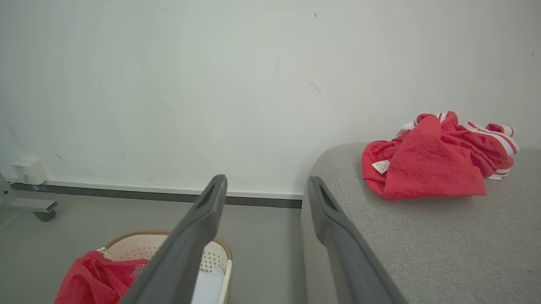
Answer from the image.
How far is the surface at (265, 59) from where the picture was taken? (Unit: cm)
51.9 centimetres

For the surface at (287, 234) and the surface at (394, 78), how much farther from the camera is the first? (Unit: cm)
16.2 centimetres

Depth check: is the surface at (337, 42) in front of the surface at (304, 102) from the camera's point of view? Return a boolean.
true

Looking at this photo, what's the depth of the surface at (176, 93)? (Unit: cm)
58.2 centimetres

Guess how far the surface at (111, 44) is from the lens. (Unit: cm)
52.2 centimetres

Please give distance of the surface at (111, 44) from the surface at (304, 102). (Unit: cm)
53.7 centimetres

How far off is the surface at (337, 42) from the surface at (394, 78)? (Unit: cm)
17.6 centimetres

